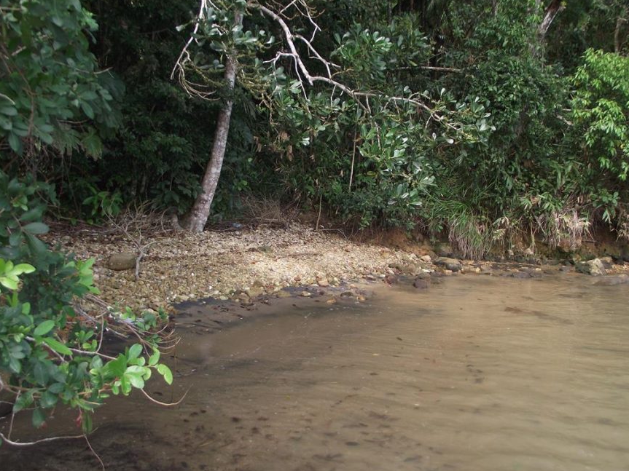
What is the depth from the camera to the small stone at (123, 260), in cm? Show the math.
Edge pixels: (106, 262), (136, 260)
True span parallel to the image plane ≈ 36.5 cm
Apparent span = √((136 − 106)² + (262 − 260)²) = 30 px
Focal length ≈ 550 px
Depth = focal length × true span ÷ apparent span = 550 × 36.5 ÷ 30 = 669.2 cm
